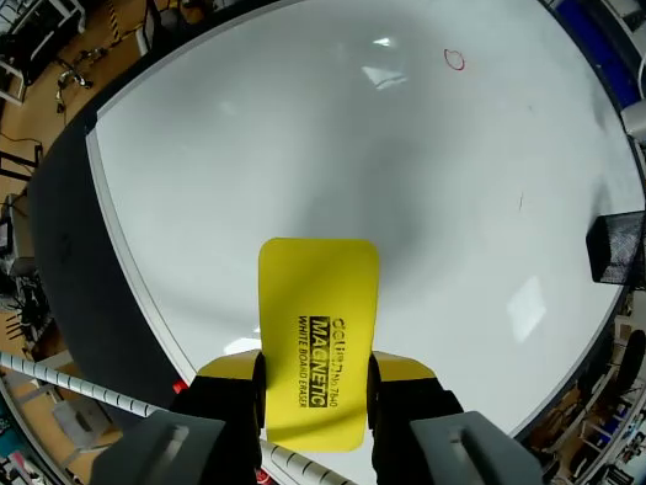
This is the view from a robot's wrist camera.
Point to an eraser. <319, 324>
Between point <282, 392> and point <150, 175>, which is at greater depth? point <150, 175>
